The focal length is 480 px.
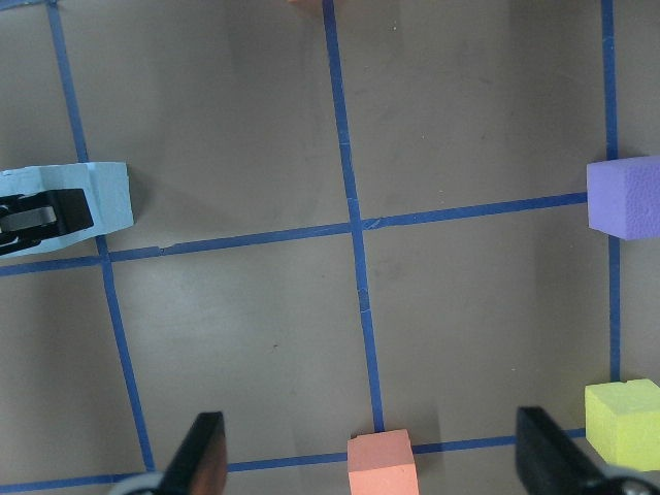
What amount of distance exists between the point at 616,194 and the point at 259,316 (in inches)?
12.97

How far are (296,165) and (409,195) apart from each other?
0.352ft

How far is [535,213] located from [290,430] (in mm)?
320

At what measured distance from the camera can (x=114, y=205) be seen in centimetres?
41.6

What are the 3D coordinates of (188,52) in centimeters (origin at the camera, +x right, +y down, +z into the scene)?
(-12.7, -17.2, 42.2)

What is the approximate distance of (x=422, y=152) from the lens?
43.2 centimetres

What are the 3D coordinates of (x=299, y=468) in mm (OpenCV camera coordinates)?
(-34, 230, 498)

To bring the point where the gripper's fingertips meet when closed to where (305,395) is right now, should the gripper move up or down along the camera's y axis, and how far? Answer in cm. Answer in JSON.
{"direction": "down", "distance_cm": 9.1}

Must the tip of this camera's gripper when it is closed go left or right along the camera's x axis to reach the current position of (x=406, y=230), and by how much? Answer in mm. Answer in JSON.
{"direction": "right", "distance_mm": 58}

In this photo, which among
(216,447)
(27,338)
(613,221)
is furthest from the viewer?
(27,338)

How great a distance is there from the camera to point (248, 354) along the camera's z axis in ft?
1.559

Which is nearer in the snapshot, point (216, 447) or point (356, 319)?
point (216, 447)

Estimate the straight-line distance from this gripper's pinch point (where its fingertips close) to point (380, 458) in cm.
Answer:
31.4

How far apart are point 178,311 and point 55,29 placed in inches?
10.92

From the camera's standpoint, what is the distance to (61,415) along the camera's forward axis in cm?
49.6

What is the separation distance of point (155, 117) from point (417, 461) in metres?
0.422

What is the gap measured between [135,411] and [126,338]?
0.080m

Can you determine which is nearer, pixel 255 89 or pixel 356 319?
pixel 255 89

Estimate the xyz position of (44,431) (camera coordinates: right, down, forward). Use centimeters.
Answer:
(-30.1, 19.3, 50.0)

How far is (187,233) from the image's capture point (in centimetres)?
45.4

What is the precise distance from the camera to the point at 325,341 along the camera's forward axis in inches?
18.51

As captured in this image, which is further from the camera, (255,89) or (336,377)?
(336,377)

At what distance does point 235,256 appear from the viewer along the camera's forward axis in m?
0.456

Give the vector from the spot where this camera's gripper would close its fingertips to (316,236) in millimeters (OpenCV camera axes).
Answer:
(-27, -68, 290)

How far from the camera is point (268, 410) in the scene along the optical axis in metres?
0.487

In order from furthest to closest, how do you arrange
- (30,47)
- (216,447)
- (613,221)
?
(30,47), (613,221), (216,447)

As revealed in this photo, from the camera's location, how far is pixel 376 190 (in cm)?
44.0
